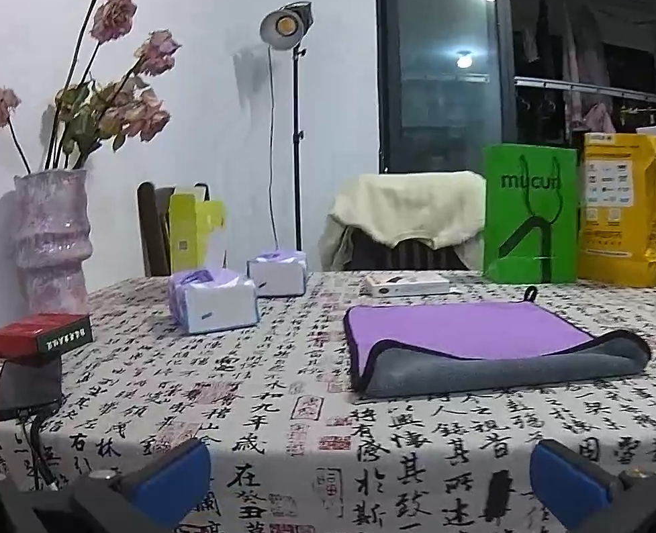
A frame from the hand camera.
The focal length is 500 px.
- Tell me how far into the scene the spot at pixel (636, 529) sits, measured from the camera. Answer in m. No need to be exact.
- It's roughly 0.06 meters from the lens.
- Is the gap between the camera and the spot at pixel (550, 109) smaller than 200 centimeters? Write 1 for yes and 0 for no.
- 0
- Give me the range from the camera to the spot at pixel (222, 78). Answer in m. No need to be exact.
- 1.85 meters.
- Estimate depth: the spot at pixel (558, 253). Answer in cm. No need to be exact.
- I'd estimate 91 centimeters.
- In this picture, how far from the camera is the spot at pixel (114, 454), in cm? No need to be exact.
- Close to 33 centimeters.
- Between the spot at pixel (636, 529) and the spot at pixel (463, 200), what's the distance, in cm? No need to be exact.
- Approximately 176 centimeters.
